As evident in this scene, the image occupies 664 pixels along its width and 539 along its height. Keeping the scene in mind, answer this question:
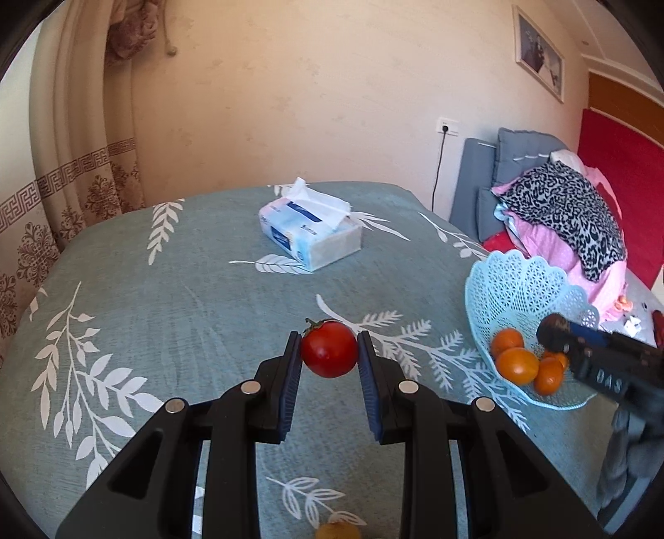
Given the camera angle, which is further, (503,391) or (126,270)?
(126,270)

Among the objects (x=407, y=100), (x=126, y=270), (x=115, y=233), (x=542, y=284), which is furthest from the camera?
(x=407, y=100)

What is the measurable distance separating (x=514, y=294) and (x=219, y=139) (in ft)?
3.481

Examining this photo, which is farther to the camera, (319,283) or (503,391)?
(319,283)

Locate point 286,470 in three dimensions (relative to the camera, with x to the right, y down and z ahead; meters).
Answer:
(-0.031, 0.142, 0.143)

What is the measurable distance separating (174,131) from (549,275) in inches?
46.65

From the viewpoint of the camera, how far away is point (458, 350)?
237mm

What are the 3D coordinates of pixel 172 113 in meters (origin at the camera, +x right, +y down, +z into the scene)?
(-0.610, -0.626, 0.710)

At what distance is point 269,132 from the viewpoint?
3.004 ft

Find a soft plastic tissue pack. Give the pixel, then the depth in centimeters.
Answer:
(311, 232), 30.6 centimeters

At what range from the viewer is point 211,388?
0.189 meters

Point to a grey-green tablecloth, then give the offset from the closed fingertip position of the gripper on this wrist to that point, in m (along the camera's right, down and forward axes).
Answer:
[186,299], offset (-0.165, -0.006, 0.133)

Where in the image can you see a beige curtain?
(74,174)

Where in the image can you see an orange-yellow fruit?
[338, 531]

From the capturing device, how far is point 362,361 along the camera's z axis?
0.102 m

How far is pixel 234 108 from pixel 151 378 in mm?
995

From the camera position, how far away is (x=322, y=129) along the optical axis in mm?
981

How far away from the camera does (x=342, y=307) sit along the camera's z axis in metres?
0.277

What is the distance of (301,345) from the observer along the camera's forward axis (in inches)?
4.39

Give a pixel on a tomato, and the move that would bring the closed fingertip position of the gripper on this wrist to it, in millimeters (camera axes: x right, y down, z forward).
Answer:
[329, 349], offset (0, -2, -22)

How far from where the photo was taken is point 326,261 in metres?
0.327

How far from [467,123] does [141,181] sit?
1.736 meters
